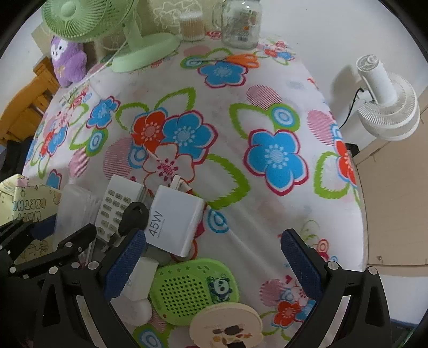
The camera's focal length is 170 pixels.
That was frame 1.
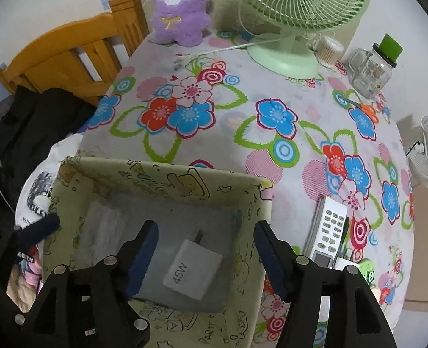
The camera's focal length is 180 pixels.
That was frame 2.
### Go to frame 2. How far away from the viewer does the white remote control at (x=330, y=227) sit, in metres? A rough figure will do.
0.20 meters.

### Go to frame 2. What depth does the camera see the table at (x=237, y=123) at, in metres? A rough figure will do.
It's about 0.27 meters away.

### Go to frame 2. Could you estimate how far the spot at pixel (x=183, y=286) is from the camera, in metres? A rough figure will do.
Depth: 0.16 meters.

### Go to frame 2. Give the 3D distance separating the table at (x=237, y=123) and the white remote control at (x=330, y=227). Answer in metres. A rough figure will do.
The distance is about 0.20 meters.

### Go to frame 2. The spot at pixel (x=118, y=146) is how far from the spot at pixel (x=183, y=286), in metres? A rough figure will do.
Best guess: 0.22 meters.

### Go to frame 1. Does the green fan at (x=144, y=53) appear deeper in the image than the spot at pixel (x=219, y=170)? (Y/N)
Y

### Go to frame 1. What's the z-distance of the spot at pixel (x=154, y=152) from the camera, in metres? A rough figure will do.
0.19 meters, roughly.

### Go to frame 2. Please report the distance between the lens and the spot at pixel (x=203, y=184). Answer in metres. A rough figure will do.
0.15 meters or so.

